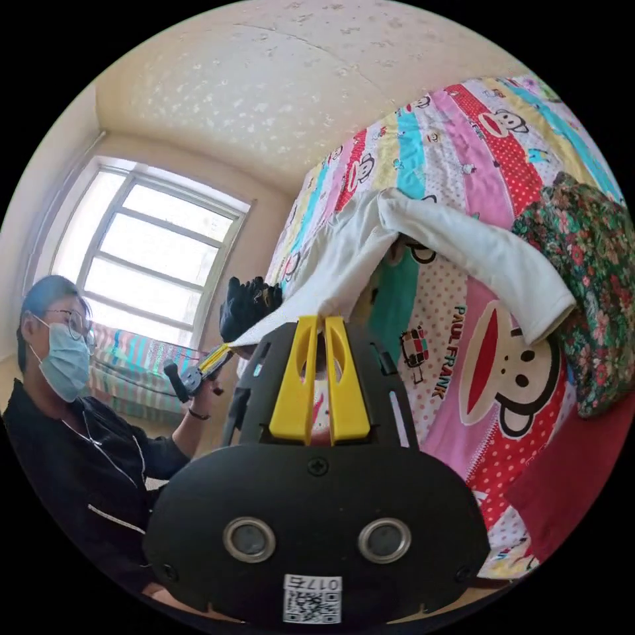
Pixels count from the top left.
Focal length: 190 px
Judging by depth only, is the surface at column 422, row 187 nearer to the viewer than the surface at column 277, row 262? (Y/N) Y.
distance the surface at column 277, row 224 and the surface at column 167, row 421 209.3 cm.
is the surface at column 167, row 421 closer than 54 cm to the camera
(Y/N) N.
